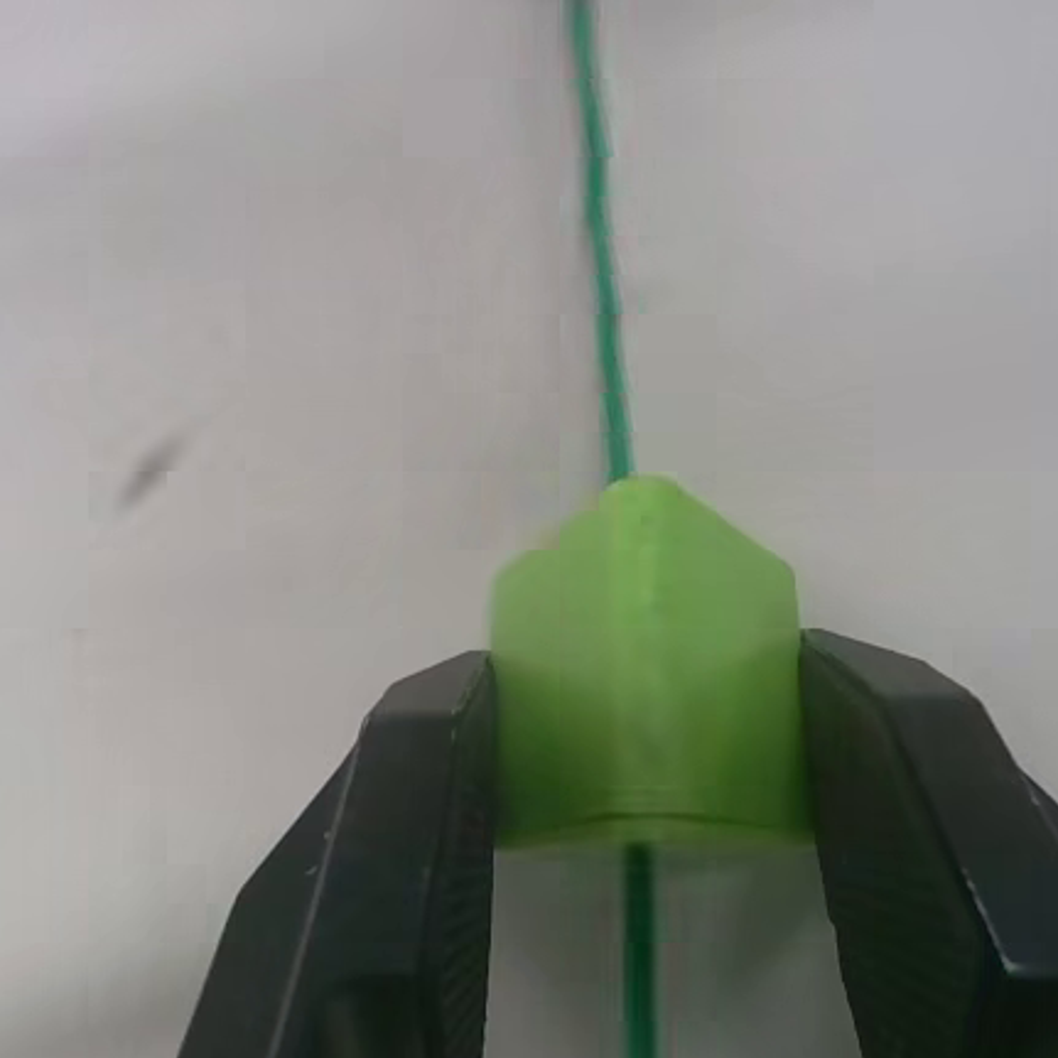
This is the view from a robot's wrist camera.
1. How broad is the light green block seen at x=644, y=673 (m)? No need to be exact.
0.03 m
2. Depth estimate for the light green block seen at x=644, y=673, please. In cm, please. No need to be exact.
8 cm
